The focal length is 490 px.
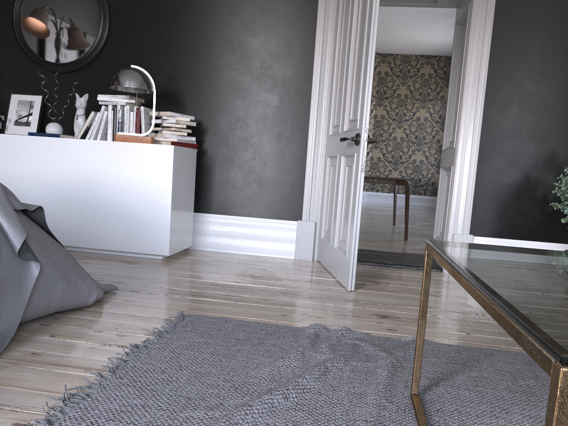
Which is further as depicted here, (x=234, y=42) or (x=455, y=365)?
(x=234, y=42)

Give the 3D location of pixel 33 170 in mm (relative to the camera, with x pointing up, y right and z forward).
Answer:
(413, -1959, 3846)

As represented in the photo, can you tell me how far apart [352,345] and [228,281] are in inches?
51.3

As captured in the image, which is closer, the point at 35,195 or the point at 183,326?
the point at 183,326

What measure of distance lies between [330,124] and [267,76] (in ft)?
2.30

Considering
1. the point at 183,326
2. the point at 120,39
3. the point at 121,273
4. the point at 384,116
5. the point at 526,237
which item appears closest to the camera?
the point at 183,326

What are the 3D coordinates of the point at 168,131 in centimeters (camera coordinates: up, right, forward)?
(73, -93, 394)

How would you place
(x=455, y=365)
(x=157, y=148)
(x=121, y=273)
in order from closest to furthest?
1. (x=455, y=365)
2. (x=121, y=273)
3. (x=157, y=148)

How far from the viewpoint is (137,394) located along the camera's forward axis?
160cm

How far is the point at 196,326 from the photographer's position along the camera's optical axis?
7.54 ft

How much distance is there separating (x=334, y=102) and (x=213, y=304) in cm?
209

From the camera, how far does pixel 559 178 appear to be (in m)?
3.94

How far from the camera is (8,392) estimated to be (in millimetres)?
1560

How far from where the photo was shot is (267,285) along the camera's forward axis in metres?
3.24

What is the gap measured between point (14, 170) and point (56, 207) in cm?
44

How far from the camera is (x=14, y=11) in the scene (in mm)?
4363

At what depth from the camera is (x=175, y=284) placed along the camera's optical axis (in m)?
3.08

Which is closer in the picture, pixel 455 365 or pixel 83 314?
pixel 455 365

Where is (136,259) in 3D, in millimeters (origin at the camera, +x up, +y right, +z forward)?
(-280, -1133, 3770)

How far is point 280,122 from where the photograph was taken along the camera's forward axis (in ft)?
13.8

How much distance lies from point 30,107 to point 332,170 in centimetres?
280

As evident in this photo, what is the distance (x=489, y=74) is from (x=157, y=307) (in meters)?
3.13

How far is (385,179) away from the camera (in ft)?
20.3
